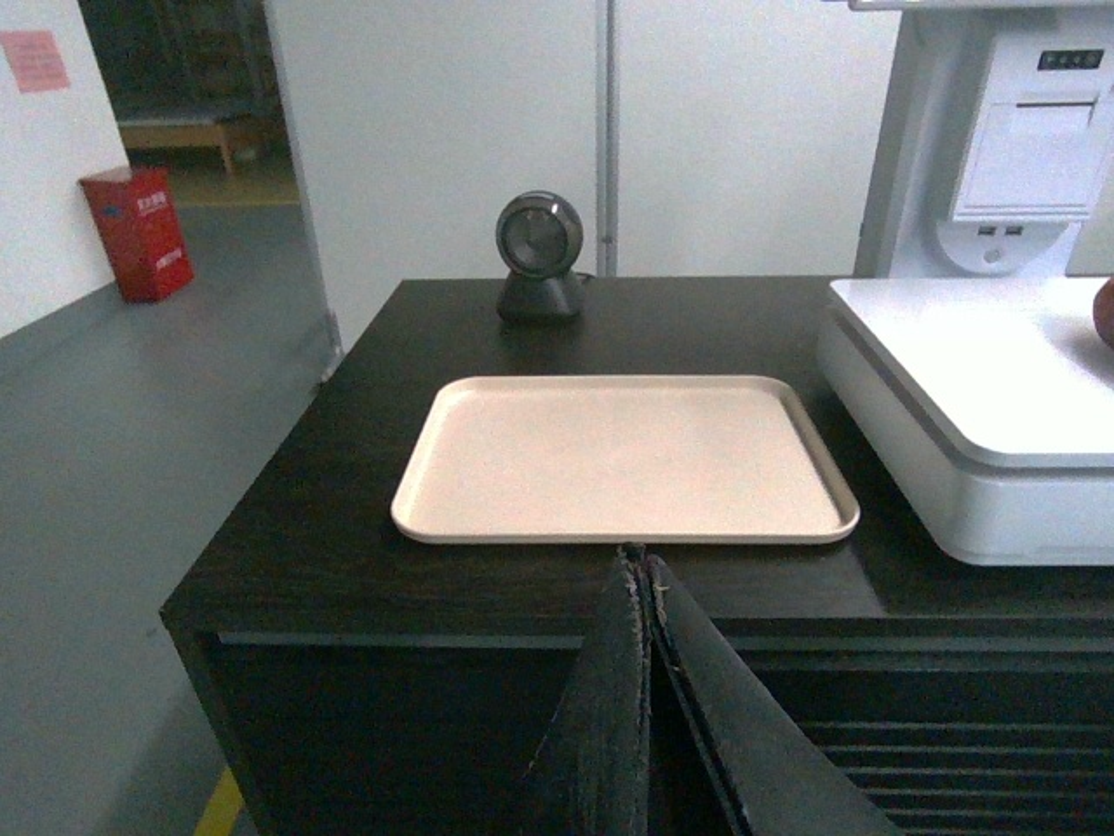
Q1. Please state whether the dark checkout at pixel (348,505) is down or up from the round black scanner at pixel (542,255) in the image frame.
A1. down

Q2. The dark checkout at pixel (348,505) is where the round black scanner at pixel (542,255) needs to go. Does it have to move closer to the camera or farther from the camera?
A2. closer

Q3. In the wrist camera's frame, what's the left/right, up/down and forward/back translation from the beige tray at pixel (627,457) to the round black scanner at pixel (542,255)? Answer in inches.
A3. left 2.9 inches; up 8.1 inches; forward 8.4 inches

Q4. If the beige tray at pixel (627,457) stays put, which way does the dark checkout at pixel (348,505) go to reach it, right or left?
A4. right

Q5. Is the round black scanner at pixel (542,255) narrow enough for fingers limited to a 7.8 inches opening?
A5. yes

